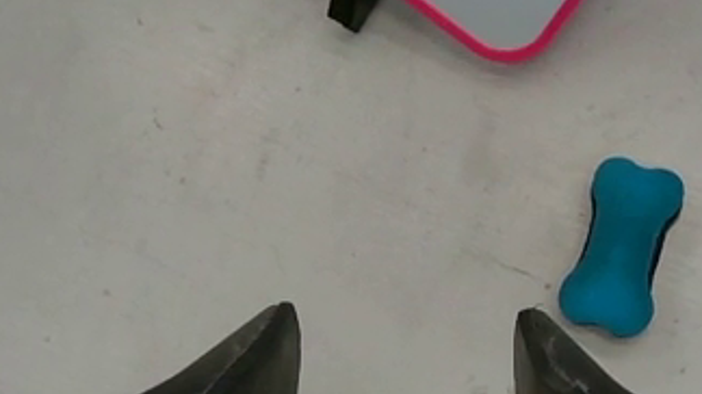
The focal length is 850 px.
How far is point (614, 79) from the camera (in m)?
0.386
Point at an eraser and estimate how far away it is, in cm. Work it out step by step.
Location: (622, 247)
Edge pixels: (598, 327), (647, 165)
Size in the image = sqrt((647 - 598)**2 + (327 - 165)**2) = 169 px
Physical size ~ 7.0 cm
Depth = focal length * physical size / size in the image = 850 * 7.0 / 169 = 35.2 cm
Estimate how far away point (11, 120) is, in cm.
43.9
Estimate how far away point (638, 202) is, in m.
0.352
